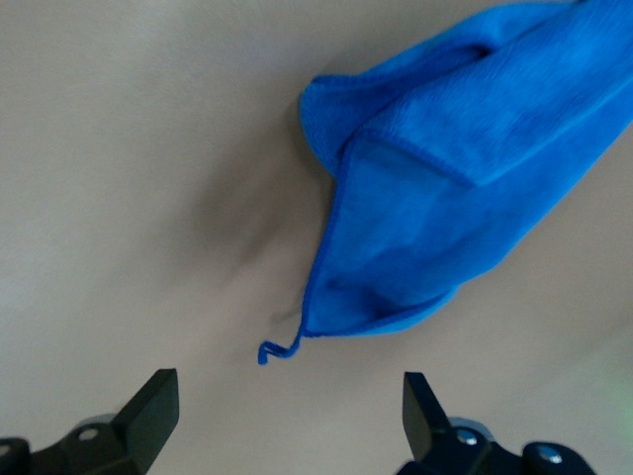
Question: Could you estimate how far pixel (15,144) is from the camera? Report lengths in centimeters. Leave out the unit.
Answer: 19.3

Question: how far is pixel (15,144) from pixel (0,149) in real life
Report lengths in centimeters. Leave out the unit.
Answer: 0.8

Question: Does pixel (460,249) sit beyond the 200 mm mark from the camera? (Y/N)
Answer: Y

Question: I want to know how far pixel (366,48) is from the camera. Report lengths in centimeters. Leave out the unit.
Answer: 19.5

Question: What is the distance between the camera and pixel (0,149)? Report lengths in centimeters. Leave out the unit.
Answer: 19.4

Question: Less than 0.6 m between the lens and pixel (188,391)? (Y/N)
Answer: Y

